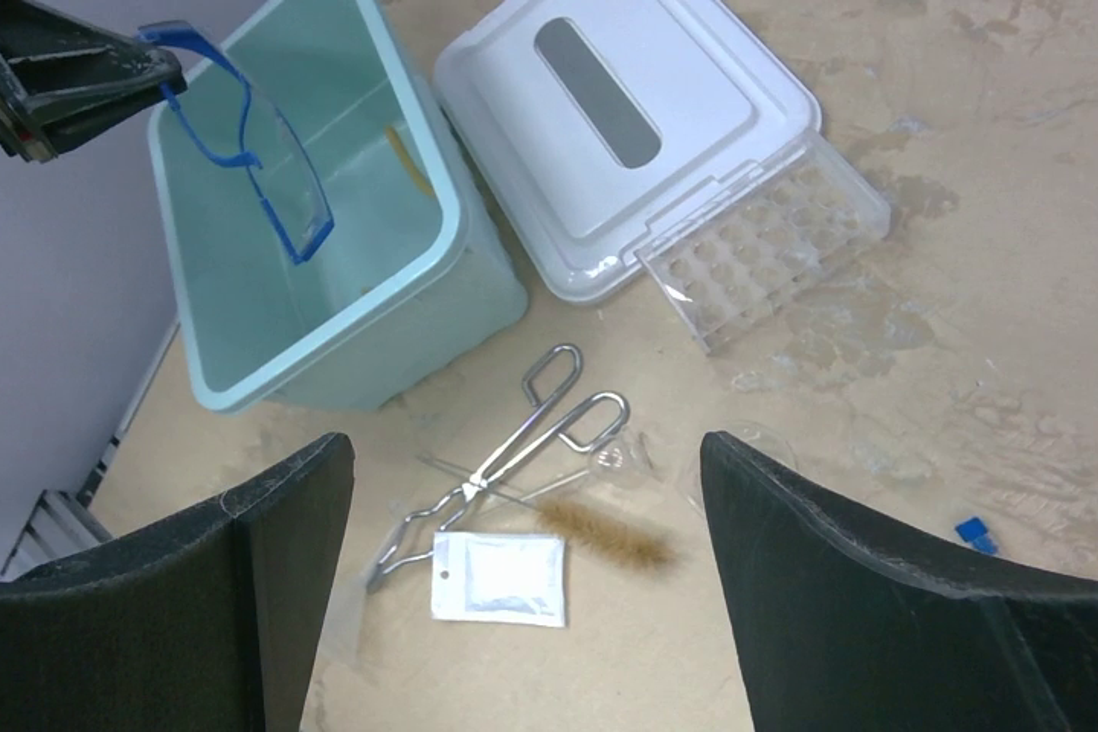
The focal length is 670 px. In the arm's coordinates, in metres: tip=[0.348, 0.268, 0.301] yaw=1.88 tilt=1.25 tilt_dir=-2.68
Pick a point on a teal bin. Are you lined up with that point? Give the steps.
Teal bin: pixel (319, 334)
Where the gripper would land if it went straight down: (735, 539)
Offset right in the picture ≈ -0.198 m
Offset up in the picture ≈ 0.112 m
Picture right, in the arm's axes = (cos(yaw), sin(yaw)) = (cos(1.88), sin(1.88)) = (-0.304, 0.953)
Picture up, in the arm's axes = (-sin(yaw), cos(yaw)) = (-0.953, -0.304)
Move = offset right × picture right + offset up × picture up = -0.198 × (-0.304, 0.953) + 0.112 × (-0.953, -0.304) = (-0.047, -0.223) m
New position = tip + move = (0.348, 0.268) + (-0.047, -0.223) = (0.301, 0.045) m
Distance to move = √((-0.047)² + (-0.223)²) = 0.228 m
Lined up (within 0.02 m)? 0.228 ≥ 0.02, so no
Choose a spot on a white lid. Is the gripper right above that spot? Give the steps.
White lid: pixel (626, 102)
Where the gripper would land if it went straight down: (735, 539)
Offset right in the picture ≈ -0.043 m
Offset up in the picture ≈ 0.313 m
Picture right, in the arm's axes = (cos(yaw), sin(yaw)) = (cos(1.88), sin(1.88)) = (-0.304, 0.953)
Picture up, in the arm's axes = (-sin(yaw), cos(yaw)) = (-0.953, -0.304)
Move = offset right × picture right + offset up × picture up = -0.043 × (-0.304, 0.953) + 0.313 × (-0.953, -0.304) = (-0.285, -0.136) m
New position = tip + move = (0.348, 0.268) + (-0.285, -0.136) = (0.063, 0.132) m
Distance to move = √((-0.285)² + (-0.136)²) = 0.316 m
Lined up (within 0.02 m)? 0.316 ≥ 0.02, so no
